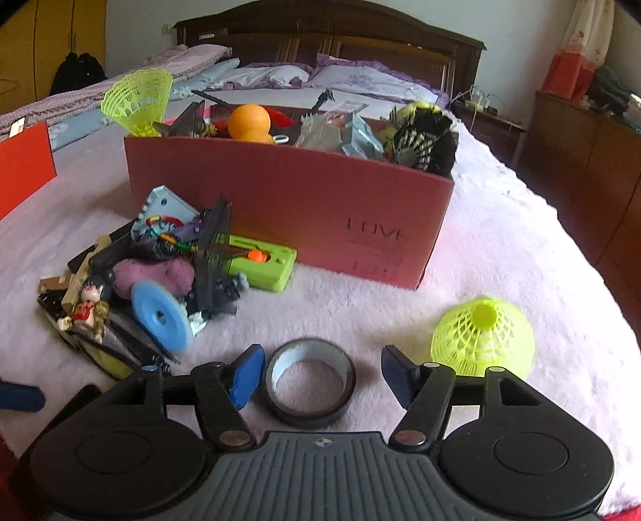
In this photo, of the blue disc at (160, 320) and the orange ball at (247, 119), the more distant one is the orange ball.
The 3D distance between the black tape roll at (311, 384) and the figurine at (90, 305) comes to 0.137m.
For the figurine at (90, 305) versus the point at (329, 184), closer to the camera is the figurine at (90, 305).
